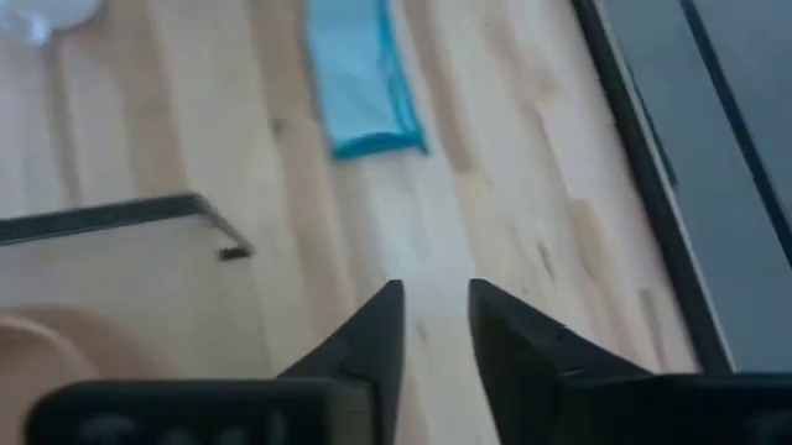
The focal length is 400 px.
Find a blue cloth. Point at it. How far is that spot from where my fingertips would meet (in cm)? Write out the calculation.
Where the fingertips would meet: at (436, 292), depth ≈ 10.9 cm
Blue cloth: at (373, 125), depth ≈ 41.1 cm
Ahead = object depth − fingertip depth = 41.1 − 10.9 = 30.2 cm
Right of the fingertips ≈ -3.5 cm
Down from the fingertips ≈ -12.0 cm
Straight-line distance = √(ahead² + right² + down²) = √(30.2² + (-3.5)² + (-12.0)²) = 32.7 cm
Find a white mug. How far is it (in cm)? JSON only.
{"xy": [26, 26], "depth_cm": 38.4}
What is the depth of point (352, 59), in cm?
42.8
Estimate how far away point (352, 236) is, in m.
0.41
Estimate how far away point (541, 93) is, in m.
0.48
